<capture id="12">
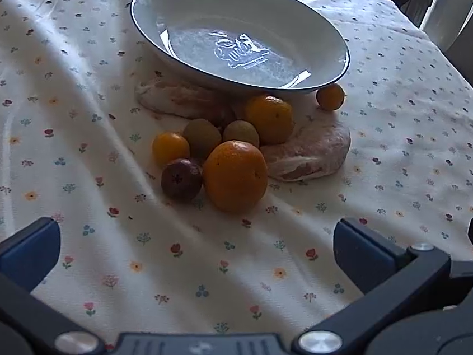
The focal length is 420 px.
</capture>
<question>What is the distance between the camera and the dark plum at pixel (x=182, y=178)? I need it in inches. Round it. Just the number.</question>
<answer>10</answer>
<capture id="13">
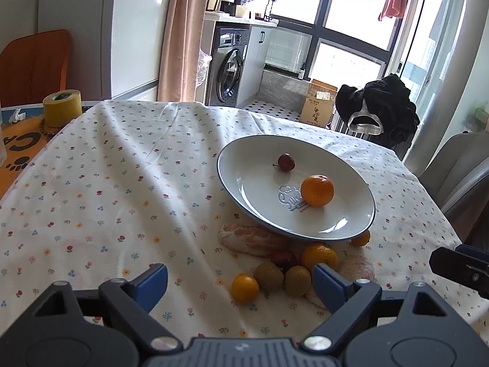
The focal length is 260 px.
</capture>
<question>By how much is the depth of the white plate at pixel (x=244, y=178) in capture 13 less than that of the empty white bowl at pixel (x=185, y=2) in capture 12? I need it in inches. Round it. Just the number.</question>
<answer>3</answer>
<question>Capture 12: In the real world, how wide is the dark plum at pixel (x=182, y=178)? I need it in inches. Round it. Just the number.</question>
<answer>1</answer>
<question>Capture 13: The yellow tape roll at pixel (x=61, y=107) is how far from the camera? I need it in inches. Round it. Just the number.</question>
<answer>14</answer>
